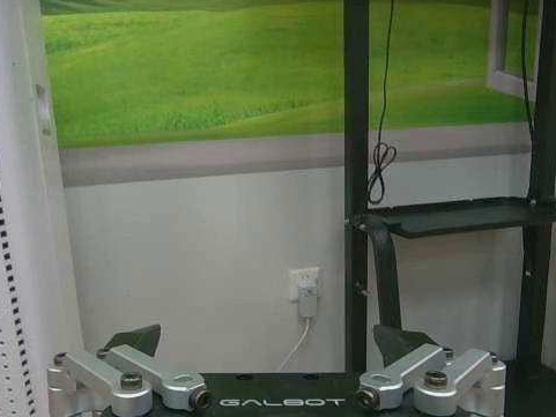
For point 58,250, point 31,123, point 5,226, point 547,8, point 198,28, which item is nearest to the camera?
point 5,226

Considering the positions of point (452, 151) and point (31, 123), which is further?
point (452, 151)

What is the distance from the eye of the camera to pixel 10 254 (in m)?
0.523

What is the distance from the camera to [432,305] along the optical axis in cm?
131.1

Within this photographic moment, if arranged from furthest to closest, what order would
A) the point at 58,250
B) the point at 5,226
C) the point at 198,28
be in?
the point at 198,28 → the point at 58,250 → the point at 5,226

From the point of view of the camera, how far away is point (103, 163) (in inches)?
40.07

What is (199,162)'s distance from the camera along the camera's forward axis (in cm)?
107.6

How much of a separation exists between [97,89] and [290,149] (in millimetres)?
465

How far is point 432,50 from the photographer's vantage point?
3.888 feet

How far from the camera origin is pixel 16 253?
52.6 cm

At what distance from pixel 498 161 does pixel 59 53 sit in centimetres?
113.5

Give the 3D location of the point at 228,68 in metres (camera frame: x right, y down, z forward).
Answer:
(-0.116, -0.322, 1.060)

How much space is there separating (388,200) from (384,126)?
0.627 ft

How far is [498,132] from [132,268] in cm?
102.3

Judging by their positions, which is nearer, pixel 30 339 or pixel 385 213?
pixel 30 339

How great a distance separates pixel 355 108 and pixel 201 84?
0.351m

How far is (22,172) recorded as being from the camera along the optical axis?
531 mm

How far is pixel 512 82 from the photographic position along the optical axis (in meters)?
1.259

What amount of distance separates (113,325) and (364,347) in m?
0.614

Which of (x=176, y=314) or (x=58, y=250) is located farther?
(x=176, y=314)

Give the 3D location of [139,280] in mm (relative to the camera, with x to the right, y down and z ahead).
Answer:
(-337, 174, 1079)

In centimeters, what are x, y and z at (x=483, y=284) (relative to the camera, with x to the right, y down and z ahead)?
(58.8, 22.0, 134.2)

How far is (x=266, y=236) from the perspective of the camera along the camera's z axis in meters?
1.147
